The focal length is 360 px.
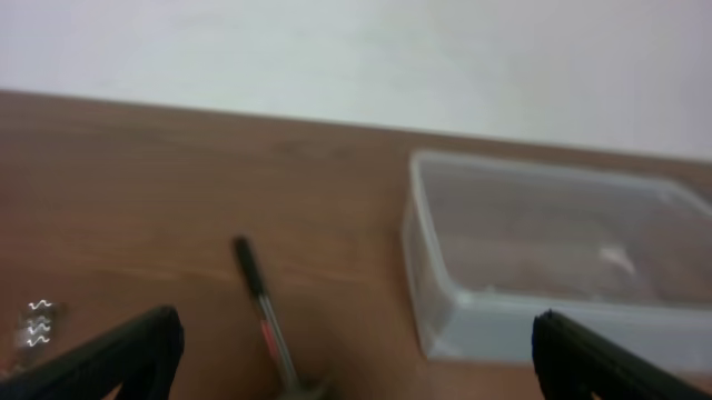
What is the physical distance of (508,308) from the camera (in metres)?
0.24

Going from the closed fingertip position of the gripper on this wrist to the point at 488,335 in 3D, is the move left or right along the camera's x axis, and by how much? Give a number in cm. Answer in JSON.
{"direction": "right", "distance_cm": 9.8}

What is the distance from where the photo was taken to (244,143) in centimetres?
53.5

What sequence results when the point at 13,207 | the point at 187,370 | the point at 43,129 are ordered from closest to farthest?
the point at 187,370
the point at 13,207
the point at 43,129

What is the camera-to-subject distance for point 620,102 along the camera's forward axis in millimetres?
610

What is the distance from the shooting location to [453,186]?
1.188ft

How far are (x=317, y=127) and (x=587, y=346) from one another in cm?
56.9

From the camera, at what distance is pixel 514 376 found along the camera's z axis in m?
0.30

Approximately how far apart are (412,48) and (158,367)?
539mm

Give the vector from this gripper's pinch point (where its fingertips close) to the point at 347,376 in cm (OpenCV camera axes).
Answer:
(-0.8, 10.6, 19.1)

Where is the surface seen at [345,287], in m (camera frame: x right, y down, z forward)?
(-0.013, 0.085, 0.355)

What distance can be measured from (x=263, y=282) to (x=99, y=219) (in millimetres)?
195

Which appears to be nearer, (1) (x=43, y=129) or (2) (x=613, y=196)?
(2) (x=613, y=196)

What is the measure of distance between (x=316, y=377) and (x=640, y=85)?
674mm

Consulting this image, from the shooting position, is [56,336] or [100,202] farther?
[100,202]

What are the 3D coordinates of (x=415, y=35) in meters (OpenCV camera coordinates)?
(0.083, -0.241, 0.525)

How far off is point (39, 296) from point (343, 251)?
0.27m

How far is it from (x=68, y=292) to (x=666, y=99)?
871 mm

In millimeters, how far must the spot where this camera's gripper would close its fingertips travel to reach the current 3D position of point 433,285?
179

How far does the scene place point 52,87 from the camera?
559 millimetres

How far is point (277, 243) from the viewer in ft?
1.27

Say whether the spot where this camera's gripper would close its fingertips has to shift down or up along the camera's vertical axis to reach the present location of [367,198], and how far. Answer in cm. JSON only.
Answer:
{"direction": "up", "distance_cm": 3.6}

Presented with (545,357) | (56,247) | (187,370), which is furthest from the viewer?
(56,247)

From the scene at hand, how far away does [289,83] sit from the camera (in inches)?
22.31

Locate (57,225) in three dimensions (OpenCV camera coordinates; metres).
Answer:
(-0.306, 0.025, 0.364)

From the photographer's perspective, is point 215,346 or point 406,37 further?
point 406,37

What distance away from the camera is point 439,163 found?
1.190ft
